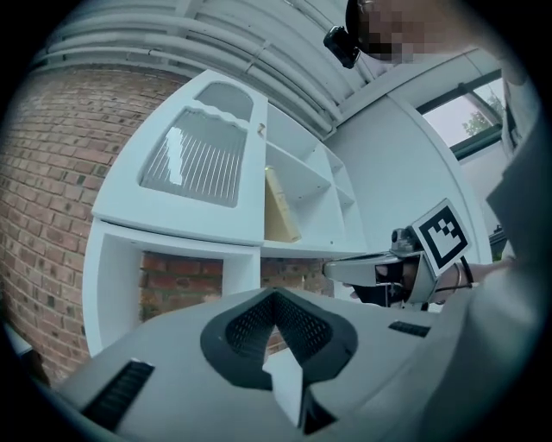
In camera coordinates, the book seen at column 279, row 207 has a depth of 33.7 cm.
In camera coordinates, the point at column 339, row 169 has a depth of 89.0 cm.
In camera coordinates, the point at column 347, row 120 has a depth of 123.3 cm.
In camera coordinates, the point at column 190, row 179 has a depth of 20.5 cm.
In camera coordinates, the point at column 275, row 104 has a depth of 95.9 cm.
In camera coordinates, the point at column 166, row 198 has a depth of 16.9 cm.
